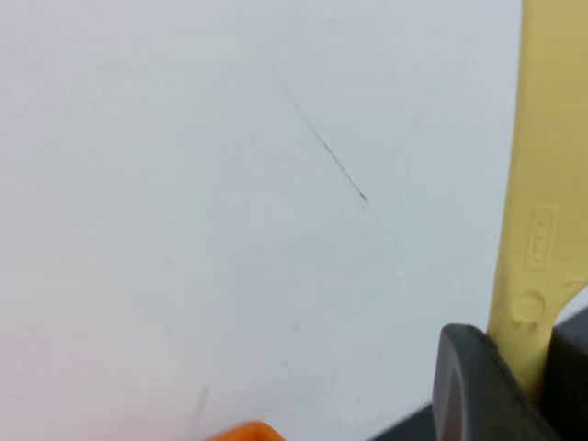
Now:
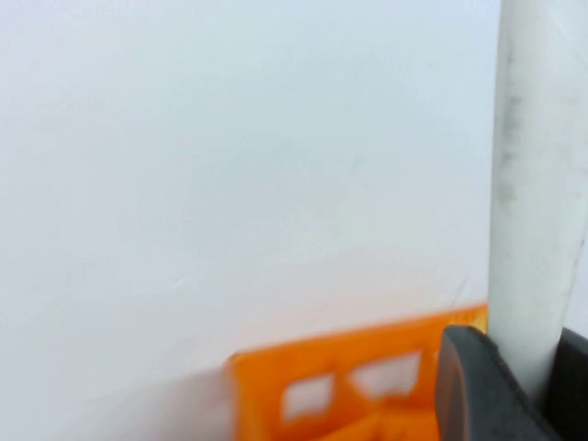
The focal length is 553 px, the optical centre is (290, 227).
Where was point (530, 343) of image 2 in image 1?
moved
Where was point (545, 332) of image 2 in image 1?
moved
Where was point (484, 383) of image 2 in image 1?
on the gripper
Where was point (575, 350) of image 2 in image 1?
on the gripper
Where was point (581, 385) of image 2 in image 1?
on the gripper
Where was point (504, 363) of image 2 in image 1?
on the gripper
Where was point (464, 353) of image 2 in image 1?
on the gripper
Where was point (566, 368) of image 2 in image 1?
on the gripper
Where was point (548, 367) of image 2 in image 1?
on the gripper
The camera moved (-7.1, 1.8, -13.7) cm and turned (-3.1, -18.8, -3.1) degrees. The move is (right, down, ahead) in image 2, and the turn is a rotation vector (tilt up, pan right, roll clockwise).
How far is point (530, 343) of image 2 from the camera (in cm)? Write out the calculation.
Same point in image 1: it moved, so can't triangulate
Depth ≈ 10.5 cm
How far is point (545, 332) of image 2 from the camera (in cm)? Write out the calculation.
Same point in image 1: it moved, so can't triangulate
Depth ≈ 10.4 cm
